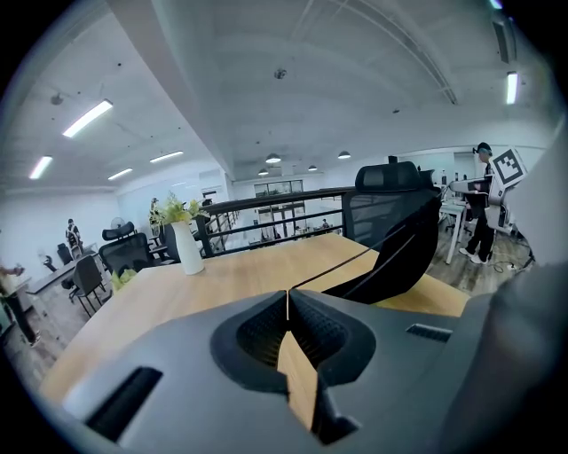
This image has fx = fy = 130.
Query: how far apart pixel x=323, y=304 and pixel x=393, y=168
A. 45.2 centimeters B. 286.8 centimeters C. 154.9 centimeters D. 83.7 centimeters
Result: D.
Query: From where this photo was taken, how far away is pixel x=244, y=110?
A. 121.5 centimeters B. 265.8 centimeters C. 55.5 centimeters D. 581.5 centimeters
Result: B.
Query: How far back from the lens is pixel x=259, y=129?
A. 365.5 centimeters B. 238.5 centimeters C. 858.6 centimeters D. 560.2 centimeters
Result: A.
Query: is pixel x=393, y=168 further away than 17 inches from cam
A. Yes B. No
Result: A.
